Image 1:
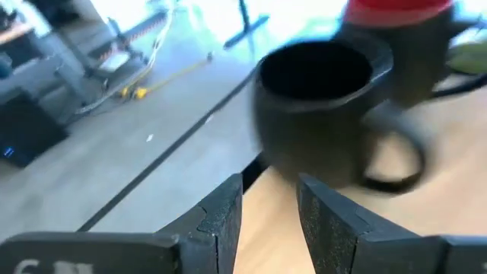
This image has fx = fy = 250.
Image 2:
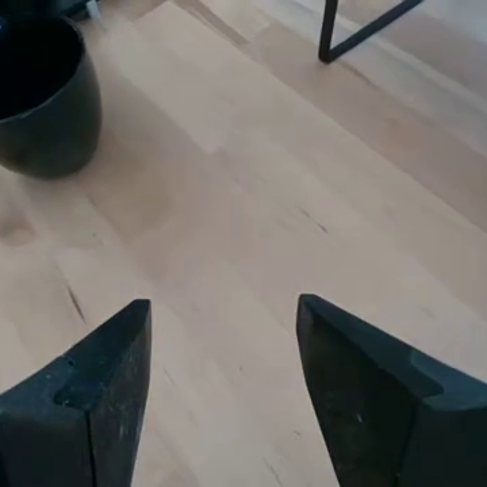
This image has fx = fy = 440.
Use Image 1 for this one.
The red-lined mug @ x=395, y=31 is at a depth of 0.188m.
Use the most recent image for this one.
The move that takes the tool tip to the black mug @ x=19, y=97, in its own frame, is 0.144m left, 0.043m up and 0.275m forward.
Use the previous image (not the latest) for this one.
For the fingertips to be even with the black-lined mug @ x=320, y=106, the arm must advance 0.042m.
